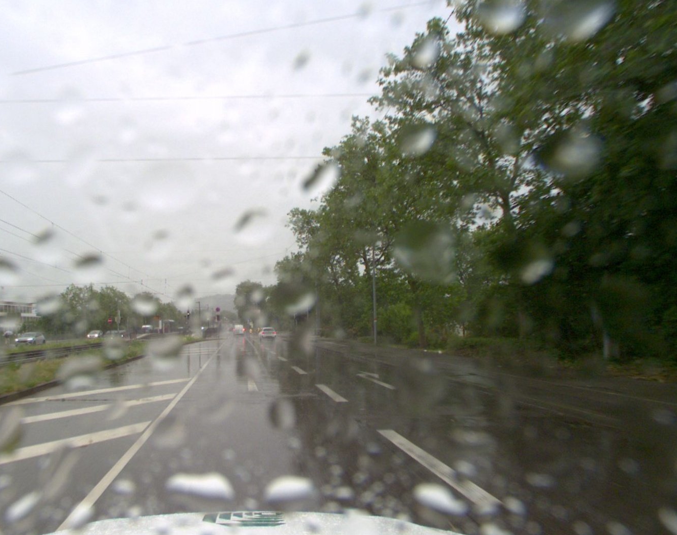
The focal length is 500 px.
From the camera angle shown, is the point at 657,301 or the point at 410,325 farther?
the point at 410,325

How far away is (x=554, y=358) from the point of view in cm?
1645

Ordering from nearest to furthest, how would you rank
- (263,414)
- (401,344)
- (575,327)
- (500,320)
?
1. (263,414)
2. (575,327)
3. (500,320)
4. (401,344)

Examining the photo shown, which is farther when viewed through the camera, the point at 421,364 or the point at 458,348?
the point at 458,348

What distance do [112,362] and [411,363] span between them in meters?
11.2

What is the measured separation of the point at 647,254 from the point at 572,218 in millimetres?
1928

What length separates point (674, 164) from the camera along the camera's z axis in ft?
29.7

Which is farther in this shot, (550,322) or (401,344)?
(401,344)

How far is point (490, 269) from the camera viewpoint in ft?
67.8

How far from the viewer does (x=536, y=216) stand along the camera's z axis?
562 inches

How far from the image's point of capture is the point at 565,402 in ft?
31.8

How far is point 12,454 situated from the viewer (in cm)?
512

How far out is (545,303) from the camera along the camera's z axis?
1813cm

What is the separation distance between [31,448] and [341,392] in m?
7.28

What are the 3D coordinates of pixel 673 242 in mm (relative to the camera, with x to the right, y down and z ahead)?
(6654, -384, 11989)

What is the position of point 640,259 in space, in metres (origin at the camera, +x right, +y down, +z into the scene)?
(6.63, -0.07, 13.07)

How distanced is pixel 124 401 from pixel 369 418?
4960 millimetres

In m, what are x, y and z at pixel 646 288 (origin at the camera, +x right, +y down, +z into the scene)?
(6.87, 0.60, 13.24)

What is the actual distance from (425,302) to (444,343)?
324 centimetres

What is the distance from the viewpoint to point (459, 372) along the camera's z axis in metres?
14.8

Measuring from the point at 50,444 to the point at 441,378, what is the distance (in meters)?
10.9

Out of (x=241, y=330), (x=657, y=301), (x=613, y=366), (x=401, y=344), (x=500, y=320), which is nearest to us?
(x=657, y=301)

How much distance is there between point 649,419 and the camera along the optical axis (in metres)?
8.08
